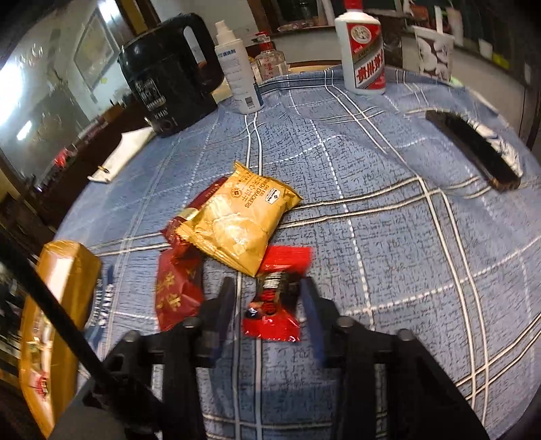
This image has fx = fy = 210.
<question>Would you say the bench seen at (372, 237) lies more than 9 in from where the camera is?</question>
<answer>No</answer>
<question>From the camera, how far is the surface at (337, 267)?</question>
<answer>5.0 in</answer>
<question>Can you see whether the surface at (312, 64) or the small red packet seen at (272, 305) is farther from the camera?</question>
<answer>The surface at (312, 64)</answer>
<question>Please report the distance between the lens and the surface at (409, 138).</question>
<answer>7.0 in</answer>
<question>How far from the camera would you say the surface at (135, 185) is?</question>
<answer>10.9 in</answer>
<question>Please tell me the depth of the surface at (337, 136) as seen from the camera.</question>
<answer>6.9 in</answer>
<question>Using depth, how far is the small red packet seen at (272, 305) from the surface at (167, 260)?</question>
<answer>3.1 in</answer>
